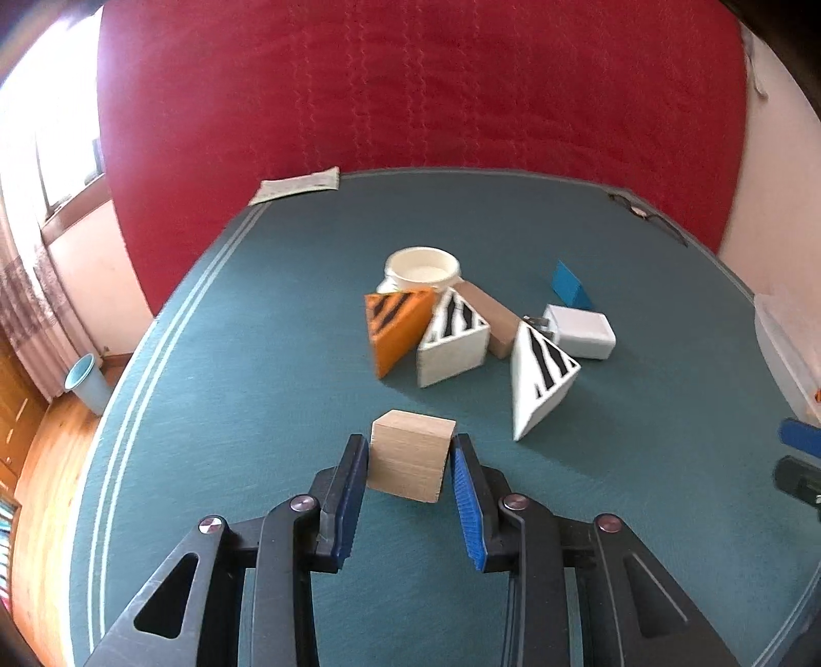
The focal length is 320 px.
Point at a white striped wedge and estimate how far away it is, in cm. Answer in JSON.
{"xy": [452, 341], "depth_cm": 15.9}
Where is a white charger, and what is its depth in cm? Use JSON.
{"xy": [582, 331], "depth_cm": 17.3}
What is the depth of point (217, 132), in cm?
40.4
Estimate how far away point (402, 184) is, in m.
0.43
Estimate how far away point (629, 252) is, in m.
0.30
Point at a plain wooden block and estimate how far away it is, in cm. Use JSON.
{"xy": [408, 462], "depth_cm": 11.7}
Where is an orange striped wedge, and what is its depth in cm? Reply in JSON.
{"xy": [395, 328], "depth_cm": 16.7}
